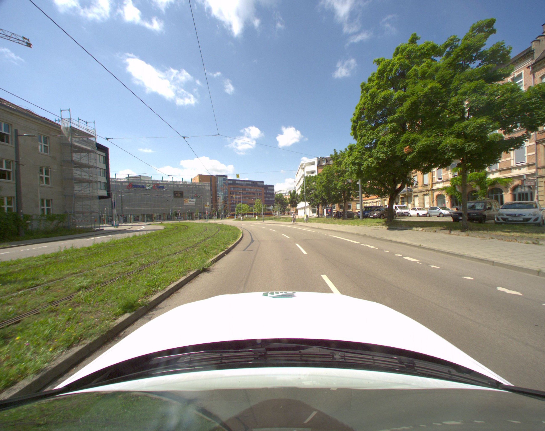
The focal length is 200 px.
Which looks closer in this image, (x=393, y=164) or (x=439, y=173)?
(x=393, y=164)

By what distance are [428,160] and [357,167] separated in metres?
4.16

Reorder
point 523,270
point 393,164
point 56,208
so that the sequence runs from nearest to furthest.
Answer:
point 523,270 < point 393,164 < point 56,208

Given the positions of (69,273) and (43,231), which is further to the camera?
(43,231)

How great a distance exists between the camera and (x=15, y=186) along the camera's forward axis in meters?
20.1

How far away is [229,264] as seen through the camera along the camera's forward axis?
6.55 meters

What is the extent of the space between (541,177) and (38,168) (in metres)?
51.6

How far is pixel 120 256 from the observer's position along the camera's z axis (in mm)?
7821

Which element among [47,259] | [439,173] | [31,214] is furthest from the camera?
[439,173]

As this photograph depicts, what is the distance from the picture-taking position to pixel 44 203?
74.3 ft

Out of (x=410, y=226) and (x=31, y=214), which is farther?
(x=31, y=214)

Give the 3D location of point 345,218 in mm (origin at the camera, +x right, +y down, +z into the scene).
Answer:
(10839, 692, 31748)

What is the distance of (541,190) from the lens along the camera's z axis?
19900 mm

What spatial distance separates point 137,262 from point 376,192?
1799 centimetres

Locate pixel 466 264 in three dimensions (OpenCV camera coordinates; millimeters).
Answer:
(5687, 1465, 6089)

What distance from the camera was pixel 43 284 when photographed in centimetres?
459

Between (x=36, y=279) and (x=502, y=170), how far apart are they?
37028 millimetres

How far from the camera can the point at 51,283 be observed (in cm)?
476

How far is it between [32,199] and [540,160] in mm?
51603

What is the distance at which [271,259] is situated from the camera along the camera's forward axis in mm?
7246

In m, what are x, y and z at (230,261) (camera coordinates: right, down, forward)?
(-1.59, 1.60, 7.11)

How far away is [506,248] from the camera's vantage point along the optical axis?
702 centimetres

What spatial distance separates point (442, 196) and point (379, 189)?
23935 mm
